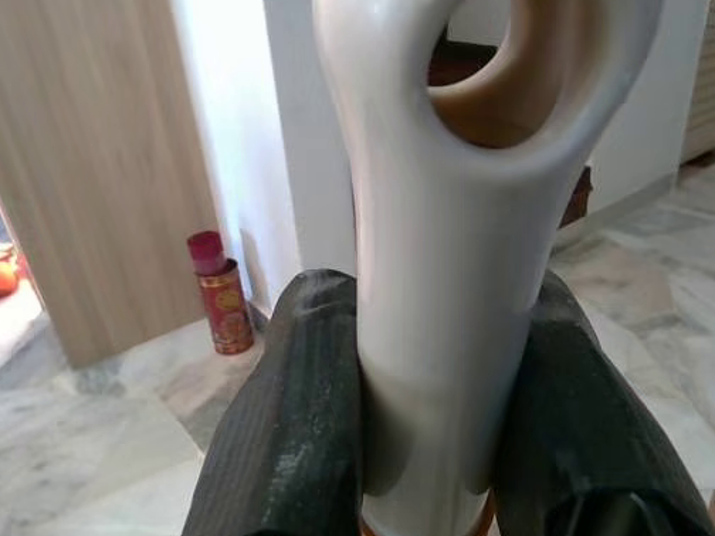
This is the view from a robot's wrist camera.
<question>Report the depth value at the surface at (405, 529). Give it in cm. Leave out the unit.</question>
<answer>8.3</answer>
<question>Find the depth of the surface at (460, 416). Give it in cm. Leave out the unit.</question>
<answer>6.8</answer>
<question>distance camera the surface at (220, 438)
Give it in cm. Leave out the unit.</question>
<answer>6.4</answer>
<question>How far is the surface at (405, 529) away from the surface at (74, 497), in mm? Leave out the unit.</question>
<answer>1235</answer>
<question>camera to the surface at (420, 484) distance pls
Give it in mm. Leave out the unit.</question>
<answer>76</answer>
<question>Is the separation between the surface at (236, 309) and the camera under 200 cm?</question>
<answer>yes</answer>
